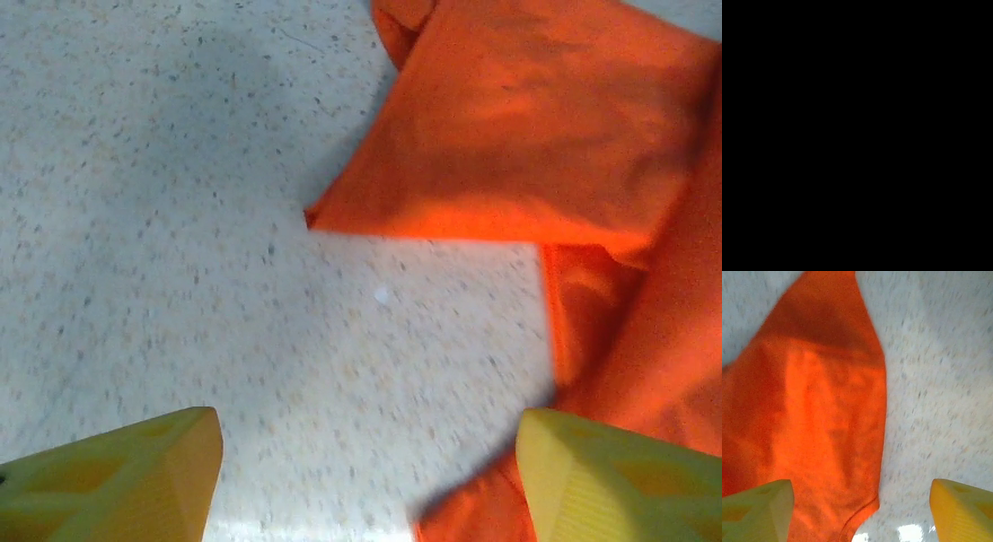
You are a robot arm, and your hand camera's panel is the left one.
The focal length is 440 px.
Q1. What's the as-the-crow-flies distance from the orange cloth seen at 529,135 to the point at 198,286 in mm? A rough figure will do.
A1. 200

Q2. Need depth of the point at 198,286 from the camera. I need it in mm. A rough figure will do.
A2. 227

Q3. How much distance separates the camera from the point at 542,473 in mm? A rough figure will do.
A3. 82

